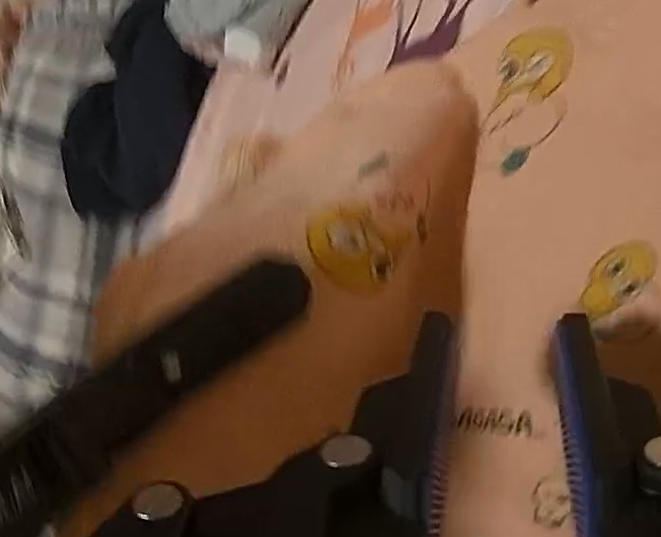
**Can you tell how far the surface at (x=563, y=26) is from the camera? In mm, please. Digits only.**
176

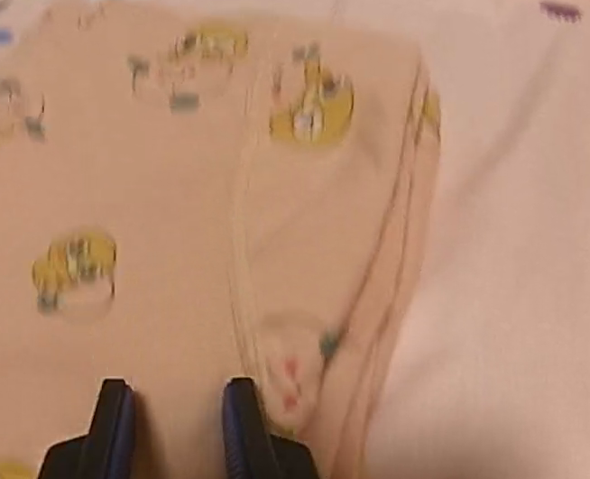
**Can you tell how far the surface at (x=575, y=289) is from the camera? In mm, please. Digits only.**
156

